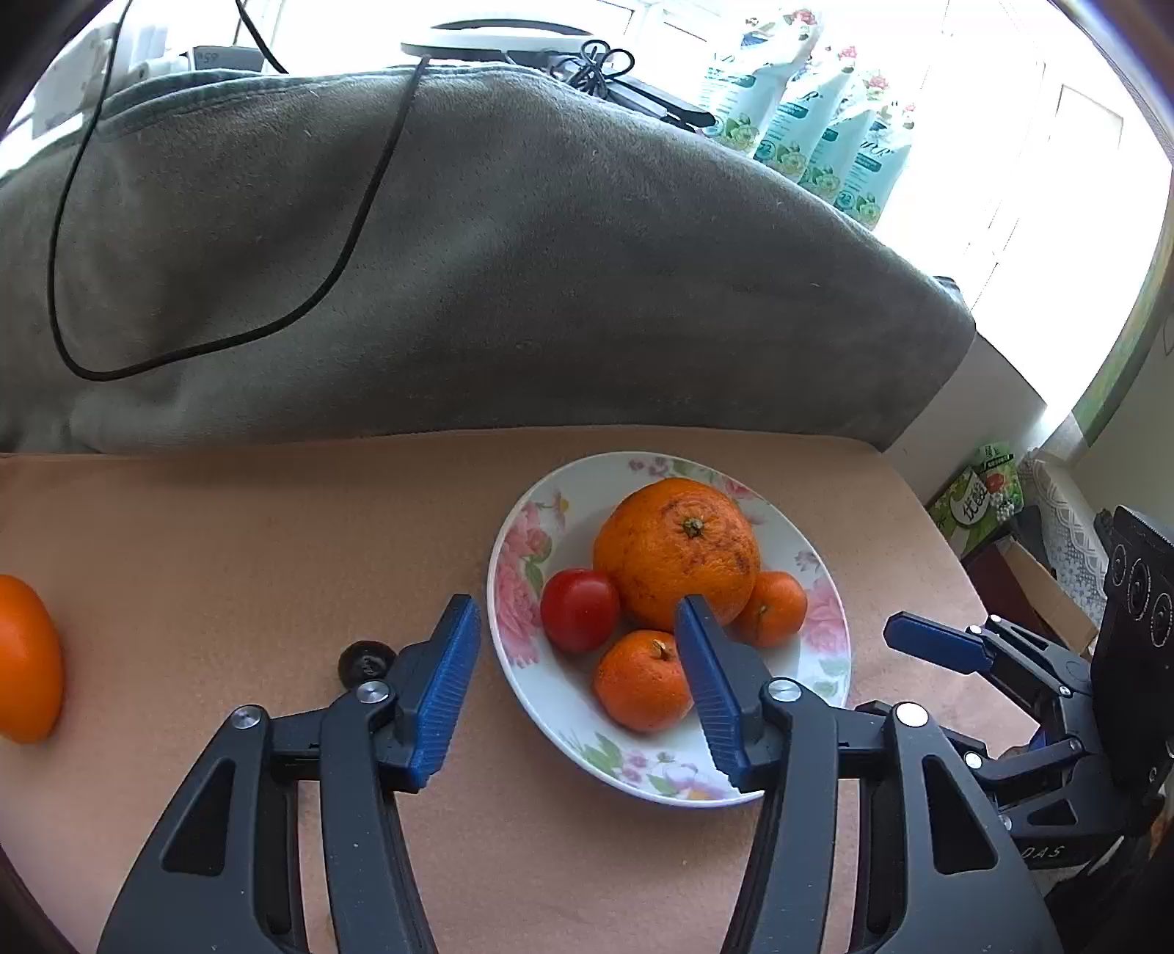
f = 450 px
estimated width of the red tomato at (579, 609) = 0.031 m
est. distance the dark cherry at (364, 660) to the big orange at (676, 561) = 0.122 m
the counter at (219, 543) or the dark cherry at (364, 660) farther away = The counter
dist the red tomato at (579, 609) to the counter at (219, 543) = 0.171 m
